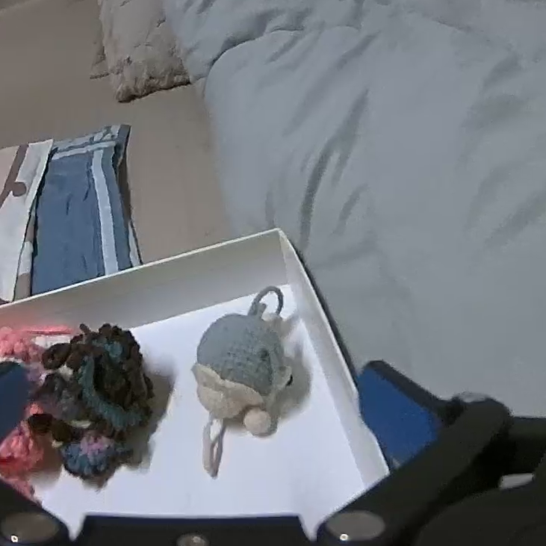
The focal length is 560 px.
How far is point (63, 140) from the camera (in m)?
0.656
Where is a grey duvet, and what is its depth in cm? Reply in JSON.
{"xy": [448, 36], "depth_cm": 33.2}
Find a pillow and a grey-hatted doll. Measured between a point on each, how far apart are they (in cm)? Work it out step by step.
Pillow: at (137, 40), depth: about 70.0 cm
Grey-hatted doll: at (241, 370), depth: about 29.2 cm
Difference across the image: about 34.1 cm
Depth difference = 70.0 - 29.2 = 40.8 cm
Distance = sqrt(difference across the image^2 + depth difference^2) = sqrt(34.1^2 + 40.8^2) = 53.2 cm
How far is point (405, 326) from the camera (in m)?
0.252
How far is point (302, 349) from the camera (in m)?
0.342
